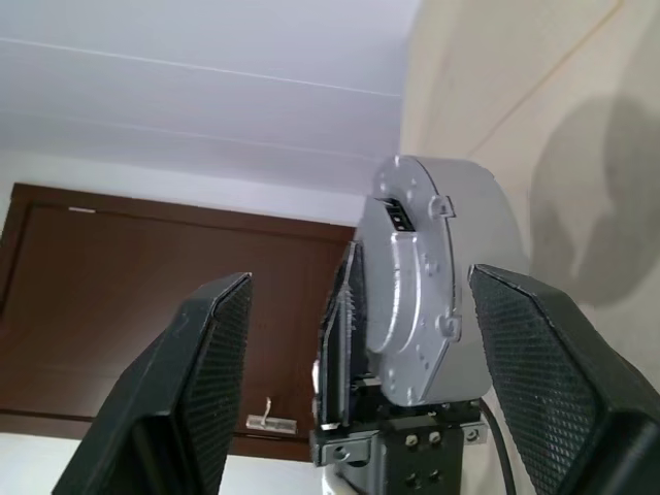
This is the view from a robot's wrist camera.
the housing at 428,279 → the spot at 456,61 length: 42.3 centimeters.
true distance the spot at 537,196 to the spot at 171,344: 25.5 centimeters.
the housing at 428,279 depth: 11.8 centimeters.
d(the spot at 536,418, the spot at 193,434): 6.0 centimeters.
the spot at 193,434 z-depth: 6.3 centimeters.
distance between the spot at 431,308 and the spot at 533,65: 24.9 centimeters.
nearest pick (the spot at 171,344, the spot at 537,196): The spot at 171,344.
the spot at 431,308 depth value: 11.5 centimeters.
